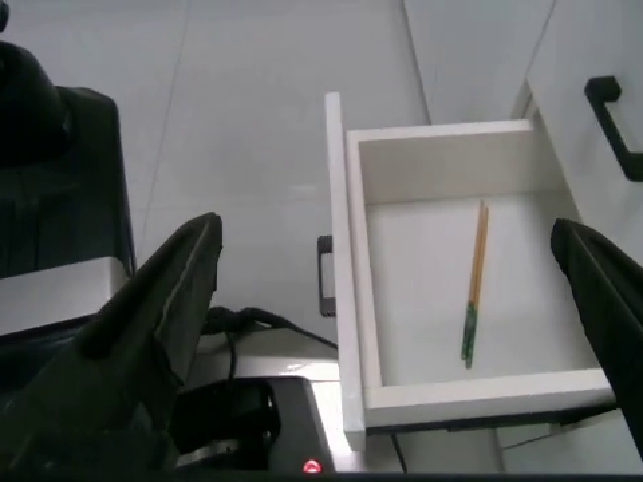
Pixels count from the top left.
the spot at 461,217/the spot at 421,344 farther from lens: spot at 461,217
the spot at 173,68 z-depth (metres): 1.478
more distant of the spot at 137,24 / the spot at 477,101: spot at 137,24
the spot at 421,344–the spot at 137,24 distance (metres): 1.608
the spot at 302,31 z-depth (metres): 1.500
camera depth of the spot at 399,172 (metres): 0.568
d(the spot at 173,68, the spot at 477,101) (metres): 1.149
